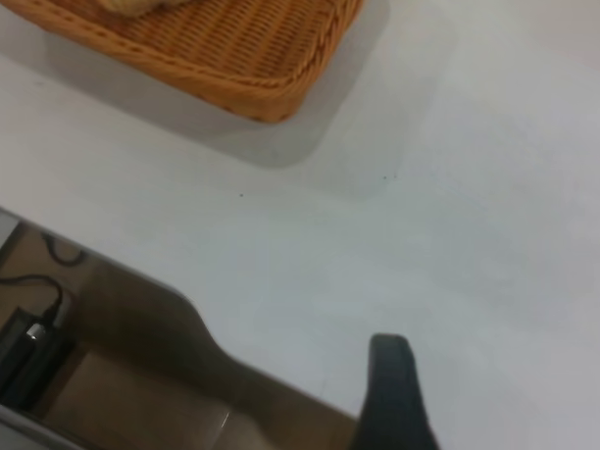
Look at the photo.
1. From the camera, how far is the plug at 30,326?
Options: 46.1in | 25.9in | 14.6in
46.1in
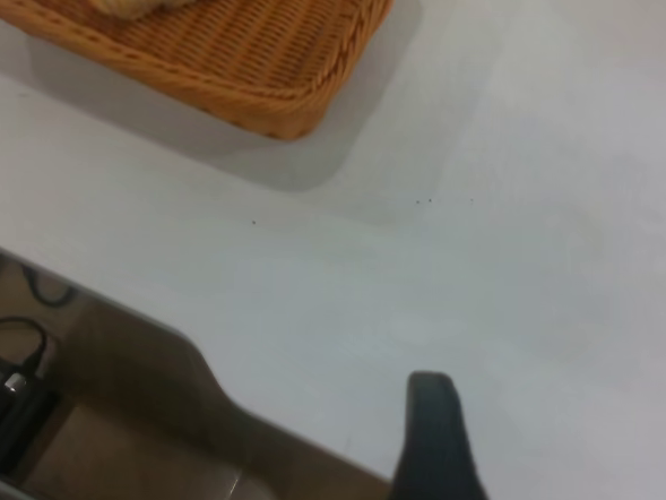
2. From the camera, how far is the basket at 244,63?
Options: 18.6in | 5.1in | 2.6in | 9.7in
18.6in
